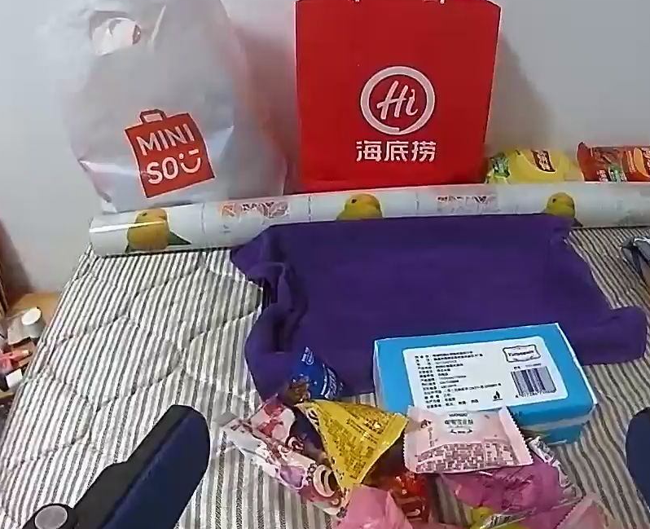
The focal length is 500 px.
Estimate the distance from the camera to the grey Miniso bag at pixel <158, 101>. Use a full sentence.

The depth of the grey Miniso bag at pixel <158, 101> is 50.3 cm.

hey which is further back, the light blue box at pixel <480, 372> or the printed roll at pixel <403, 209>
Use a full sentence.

Between the light blue box at pixel <480, 372> and the printed roll at pixel <403, 209>, the greater distance from the camera belongs to the printed roll.

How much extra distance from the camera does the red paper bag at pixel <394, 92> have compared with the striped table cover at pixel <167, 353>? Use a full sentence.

How much farther the red paper bag at pixel <394, 92> is than the striped table cover at pixel <167, 353> from the camera: 7.7 cm.

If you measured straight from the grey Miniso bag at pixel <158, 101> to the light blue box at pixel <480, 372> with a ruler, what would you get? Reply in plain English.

Straight-line distance, the grey Miniso bag at pixel <158, 101> to the light blue box at pixel <480, 372>: 42.0 cm.

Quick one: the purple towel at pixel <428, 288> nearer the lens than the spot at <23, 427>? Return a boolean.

false

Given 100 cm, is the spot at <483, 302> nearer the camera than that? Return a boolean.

true

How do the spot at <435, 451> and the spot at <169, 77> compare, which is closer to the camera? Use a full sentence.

In the comparison between the spot at <435, 451> and the spot at <169, 77>, the closer to the camera is the spot at <435, 451>.

